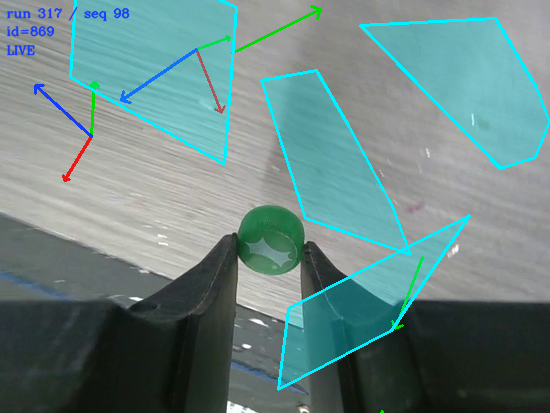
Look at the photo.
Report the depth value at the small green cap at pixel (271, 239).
About 0.135 metres
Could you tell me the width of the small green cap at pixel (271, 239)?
About 0.027 metres
